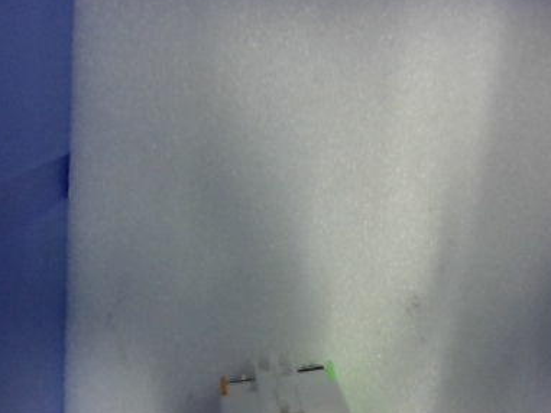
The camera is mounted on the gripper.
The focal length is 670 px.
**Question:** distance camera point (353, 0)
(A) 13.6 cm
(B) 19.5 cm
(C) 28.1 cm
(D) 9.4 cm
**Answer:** B

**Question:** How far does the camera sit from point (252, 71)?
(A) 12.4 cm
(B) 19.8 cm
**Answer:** B

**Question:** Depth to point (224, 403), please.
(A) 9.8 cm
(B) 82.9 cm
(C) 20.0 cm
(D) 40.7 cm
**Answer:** C

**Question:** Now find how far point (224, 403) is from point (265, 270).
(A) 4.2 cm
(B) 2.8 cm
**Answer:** A

